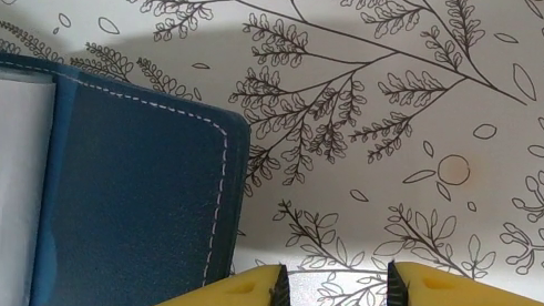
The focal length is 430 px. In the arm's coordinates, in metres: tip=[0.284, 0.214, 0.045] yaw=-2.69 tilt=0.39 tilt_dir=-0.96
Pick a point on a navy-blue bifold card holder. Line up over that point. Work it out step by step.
Navy-blue bifold card holder: pixel (146, 165)
Going straight down, the gripper lands at: (345, 235)
Error right in the picture ≈ -0.048 m
Error up in the picture ≈ 0.024 m
Picture right, in the arm's axes = (cos(yaw), sin(yaw)) = (cos(-2.69), sin(-2.69)) = (-0.900, -0.436)
Picture up, in the arm's axes = (-sin(yaw), cos(yaw)) = (0.436, -0.900)
Move = error right × picture right + error up × picture up = -0.048 × (-0.900, -0.436) + 0.024 × (0.436, -0.900) = (0.054, -0.001) m
Goal = tip + move = (0.284, 0.214) + (0.054, -0.001) = (0.338, 0.213) m
Distance to move = √(0.054² + (-0.001)²) = 0.054 m
Already lined up (within 0.02 m)? 0.054 ≥ 0.02, so no
